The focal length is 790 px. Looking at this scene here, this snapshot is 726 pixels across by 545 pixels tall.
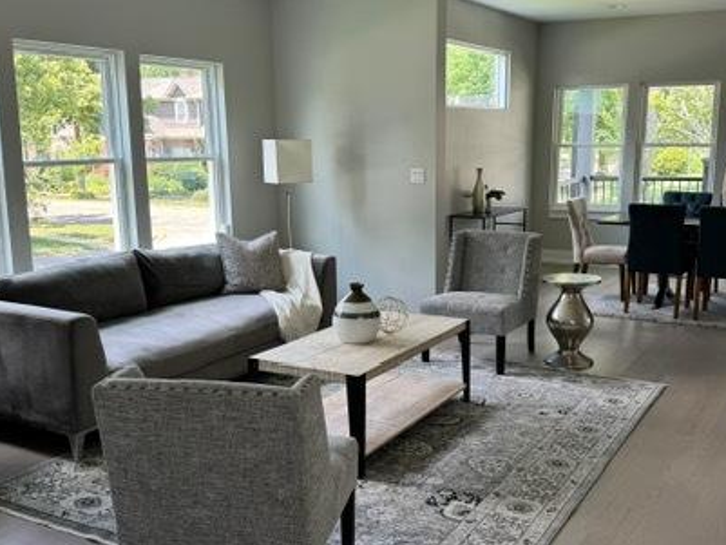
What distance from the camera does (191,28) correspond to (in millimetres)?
5796

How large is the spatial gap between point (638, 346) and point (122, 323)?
350 cm

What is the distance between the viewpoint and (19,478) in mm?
3556

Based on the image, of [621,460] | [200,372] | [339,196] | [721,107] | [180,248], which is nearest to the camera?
[621,460]

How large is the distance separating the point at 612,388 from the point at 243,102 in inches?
141

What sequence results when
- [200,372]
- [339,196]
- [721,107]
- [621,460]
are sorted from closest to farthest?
[621,460] < [200,372] < [339,196] < [721,107]

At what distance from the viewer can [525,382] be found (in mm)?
4750

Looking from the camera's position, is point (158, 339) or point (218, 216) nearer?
point (158, 339)

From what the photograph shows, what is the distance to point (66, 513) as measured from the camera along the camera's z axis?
321 cm

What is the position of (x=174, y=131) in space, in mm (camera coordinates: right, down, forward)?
(-1365, -1025, 5855)

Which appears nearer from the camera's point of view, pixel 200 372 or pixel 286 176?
pixel 200 372

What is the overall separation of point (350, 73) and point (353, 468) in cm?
419

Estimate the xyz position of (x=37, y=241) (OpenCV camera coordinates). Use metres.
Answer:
(-1.99, -0.19, 4.96)

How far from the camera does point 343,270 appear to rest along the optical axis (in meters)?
6.56

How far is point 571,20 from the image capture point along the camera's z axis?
8.89 metres

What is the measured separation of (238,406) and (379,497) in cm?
136

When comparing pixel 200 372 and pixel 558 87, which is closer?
pixel 200 372

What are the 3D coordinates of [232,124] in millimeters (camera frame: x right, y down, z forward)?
(-1009, -1152, 6241)

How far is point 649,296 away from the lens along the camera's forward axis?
7.27 metres

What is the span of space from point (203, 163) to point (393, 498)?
3620mm

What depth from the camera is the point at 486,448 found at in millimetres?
3774

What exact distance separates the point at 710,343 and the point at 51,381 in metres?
4.43

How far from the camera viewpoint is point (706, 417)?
4.17 meters
